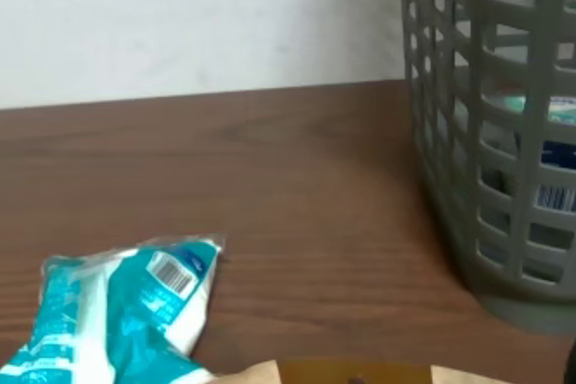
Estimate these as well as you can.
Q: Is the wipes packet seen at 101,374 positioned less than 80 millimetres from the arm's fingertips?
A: nope
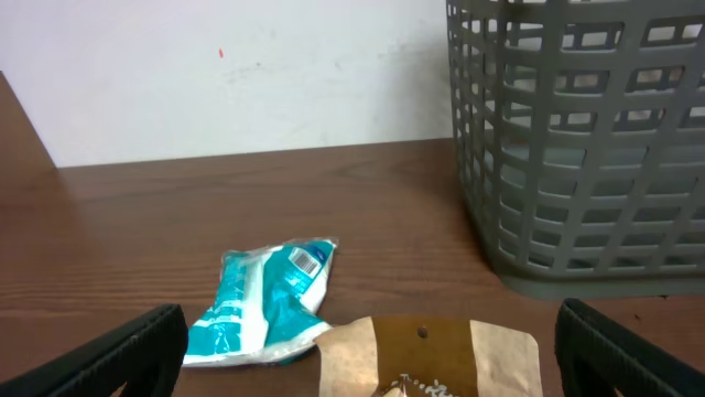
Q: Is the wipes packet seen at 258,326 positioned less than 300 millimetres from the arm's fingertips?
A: yep
